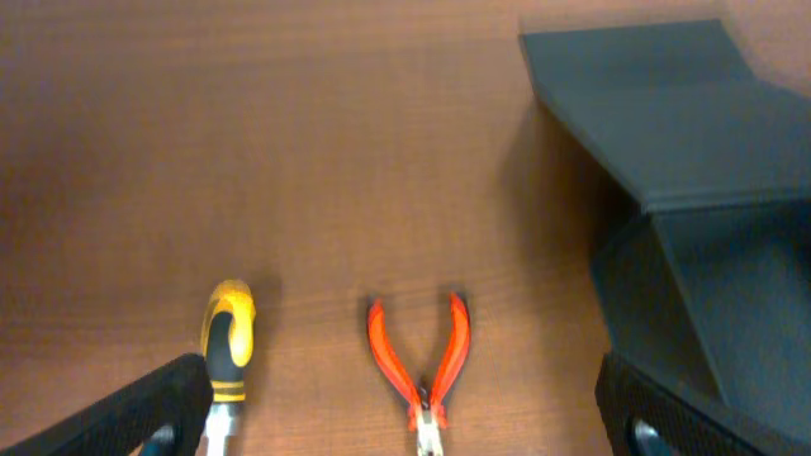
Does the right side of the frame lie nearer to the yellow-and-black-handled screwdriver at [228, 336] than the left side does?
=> no
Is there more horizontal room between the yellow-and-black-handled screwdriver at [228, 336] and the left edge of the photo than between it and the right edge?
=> no
